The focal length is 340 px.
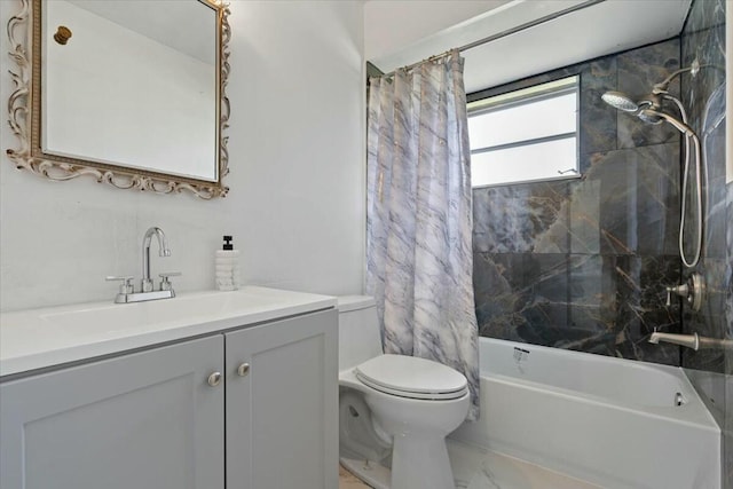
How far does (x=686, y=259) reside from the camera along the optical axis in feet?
5.67

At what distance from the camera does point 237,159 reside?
1436mm

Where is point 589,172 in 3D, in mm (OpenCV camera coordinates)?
(1388, -450, 2145)

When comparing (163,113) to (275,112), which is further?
(275,112)

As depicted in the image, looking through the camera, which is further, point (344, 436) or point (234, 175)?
point (344, 436)

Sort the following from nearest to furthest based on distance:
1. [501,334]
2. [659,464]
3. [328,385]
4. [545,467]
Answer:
[328,385] → [659,464] → [545,467] → [501,334]

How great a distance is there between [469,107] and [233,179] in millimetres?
1991

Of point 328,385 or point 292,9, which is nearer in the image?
point 328,385

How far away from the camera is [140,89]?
3.74ft

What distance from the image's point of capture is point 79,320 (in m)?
0.92

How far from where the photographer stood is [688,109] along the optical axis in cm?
170

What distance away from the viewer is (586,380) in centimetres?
201

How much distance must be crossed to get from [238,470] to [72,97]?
1117mm

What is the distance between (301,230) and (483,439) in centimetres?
142

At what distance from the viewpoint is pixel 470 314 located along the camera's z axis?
5.73ft

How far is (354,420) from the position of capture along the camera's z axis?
69.2 inches

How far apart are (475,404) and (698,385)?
0.96 meters

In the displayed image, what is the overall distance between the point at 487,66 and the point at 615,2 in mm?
705

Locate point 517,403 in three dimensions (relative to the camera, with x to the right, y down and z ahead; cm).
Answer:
(73, 77, 167)

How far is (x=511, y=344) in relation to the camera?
230 cm

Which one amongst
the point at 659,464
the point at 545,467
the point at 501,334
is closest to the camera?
the point at 659,464

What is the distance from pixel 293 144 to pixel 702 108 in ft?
5.86

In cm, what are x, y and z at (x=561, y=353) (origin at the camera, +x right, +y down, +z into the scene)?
(121, 67, 213)
